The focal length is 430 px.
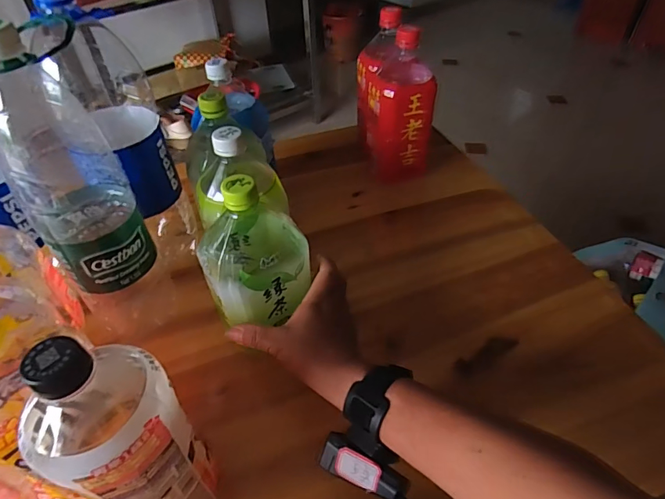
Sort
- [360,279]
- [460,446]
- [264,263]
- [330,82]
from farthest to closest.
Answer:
[330,82] → [360,279] → [264,263] → [460,446]

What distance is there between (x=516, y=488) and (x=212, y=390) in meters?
0.295

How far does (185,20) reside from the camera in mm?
1948

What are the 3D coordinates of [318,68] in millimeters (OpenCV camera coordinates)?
(-58, -768, 1809)

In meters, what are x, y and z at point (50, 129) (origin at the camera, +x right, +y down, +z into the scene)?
(-0.260, -0.110, 0.393)

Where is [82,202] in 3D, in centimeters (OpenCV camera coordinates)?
(-25.3, -4.7, 43.2)

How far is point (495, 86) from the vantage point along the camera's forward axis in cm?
233.3

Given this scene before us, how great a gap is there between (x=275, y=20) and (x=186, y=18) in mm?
612

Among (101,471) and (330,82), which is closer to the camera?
(101,471)

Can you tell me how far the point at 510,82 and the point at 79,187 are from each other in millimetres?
2393

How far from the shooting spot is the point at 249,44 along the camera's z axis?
246.1 cm

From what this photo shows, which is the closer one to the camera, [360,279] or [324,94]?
[360,279]

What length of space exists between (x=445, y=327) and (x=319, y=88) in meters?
1.568

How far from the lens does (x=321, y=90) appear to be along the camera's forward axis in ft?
6.121

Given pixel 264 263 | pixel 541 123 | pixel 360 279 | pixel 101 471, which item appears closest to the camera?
pixel 101 471

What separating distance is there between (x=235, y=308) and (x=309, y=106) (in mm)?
1595

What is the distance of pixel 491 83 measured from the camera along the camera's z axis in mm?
2353

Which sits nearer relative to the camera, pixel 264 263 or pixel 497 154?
pixel 264 263

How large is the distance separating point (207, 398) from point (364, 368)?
7.09 inches

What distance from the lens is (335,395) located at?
0.339 meters

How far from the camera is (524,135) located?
225.2 centimetres

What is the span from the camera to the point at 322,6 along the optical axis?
7.283ft

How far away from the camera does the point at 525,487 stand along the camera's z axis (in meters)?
0.238
